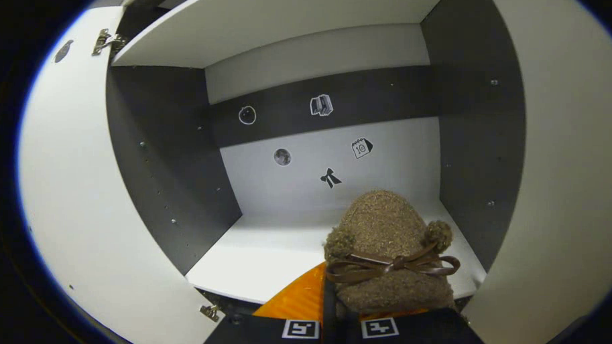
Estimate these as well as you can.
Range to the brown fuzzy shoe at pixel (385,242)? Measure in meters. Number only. 0.120
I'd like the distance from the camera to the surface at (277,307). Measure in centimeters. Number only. 8.6
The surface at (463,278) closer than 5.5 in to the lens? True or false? false
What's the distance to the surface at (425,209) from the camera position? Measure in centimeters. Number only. 39.8
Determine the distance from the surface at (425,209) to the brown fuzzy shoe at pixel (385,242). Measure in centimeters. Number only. 34.8
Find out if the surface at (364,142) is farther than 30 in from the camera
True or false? false
